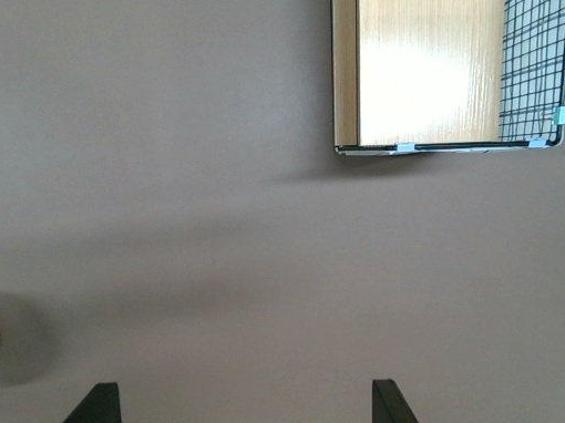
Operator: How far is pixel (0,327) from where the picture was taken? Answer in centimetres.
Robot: 62
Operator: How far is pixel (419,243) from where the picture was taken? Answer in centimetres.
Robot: 65
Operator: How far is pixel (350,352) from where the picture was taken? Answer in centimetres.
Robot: 66
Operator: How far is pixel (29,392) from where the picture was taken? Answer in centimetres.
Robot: 64
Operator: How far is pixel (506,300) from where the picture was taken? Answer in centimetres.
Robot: 67
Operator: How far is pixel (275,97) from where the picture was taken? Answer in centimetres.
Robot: 60
